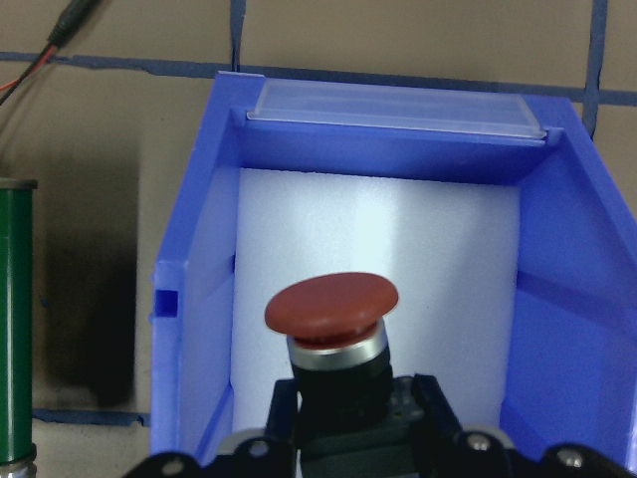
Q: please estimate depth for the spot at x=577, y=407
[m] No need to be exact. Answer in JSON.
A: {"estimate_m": 0.22}
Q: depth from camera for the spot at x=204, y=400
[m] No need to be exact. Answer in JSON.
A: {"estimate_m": 0.22}
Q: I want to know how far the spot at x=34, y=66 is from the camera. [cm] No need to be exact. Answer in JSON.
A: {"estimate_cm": 30}
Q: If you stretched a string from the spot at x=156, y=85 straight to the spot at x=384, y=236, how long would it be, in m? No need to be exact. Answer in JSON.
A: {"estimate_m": 0.18}
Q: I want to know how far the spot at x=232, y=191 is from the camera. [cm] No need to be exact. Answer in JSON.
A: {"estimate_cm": 26}
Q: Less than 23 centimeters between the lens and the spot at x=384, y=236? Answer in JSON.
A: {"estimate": false}
